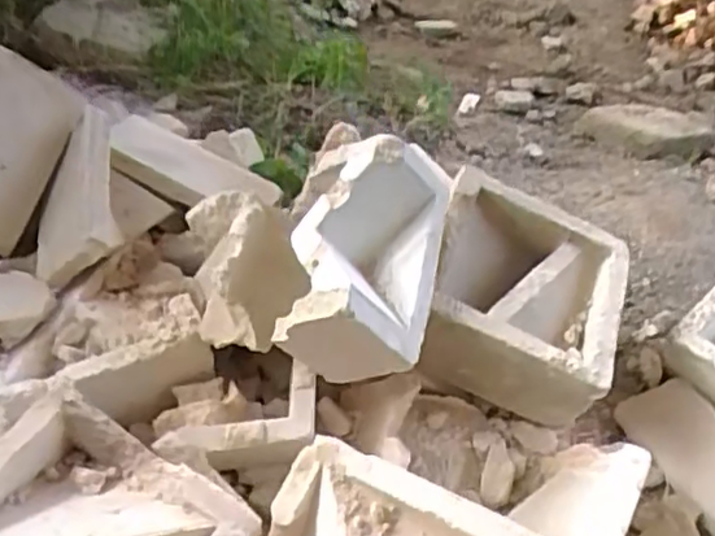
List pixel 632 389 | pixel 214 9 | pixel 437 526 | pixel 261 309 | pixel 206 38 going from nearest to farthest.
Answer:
1. pixel 437 526
2. pixel 261 309
3. pixel 632 389
4. pixel 206 38
5. pixel 214 9

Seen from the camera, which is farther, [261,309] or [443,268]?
[443,268]

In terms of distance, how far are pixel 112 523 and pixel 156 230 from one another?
0.376 metres

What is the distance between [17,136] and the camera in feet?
2.560

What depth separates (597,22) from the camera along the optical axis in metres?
2.256

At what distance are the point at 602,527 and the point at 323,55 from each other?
34.96 inches

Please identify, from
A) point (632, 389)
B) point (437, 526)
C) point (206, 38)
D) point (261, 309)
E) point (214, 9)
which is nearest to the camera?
point (437, 526)

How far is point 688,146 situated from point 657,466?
87.7cm

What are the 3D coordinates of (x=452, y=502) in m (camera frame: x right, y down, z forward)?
(0.069, 0.172, 0.585)

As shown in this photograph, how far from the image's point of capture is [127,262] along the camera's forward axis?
2.662 ft

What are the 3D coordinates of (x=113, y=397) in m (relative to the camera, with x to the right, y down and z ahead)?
(-0.214, 0.113, 0.699)

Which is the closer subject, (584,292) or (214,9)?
(584,292)

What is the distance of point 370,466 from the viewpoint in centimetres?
62.3

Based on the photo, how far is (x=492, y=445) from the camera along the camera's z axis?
788 mm

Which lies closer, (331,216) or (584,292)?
(331,216)

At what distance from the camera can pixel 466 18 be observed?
2.339 meters

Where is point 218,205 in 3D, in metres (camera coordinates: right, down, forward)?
(-0.134, -0.060, 0.764)

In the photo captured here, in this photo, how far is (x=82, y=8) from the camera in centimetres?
123.4

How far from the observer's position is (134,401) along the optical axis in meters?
0.718

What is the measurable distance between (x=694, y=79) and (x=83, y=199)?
172.6 centimetres

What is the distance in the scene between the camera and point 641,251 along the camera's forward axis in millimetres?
1020

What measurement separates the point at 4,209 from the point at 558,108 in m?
1.367

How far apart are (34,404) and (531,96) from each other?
4.706 ft
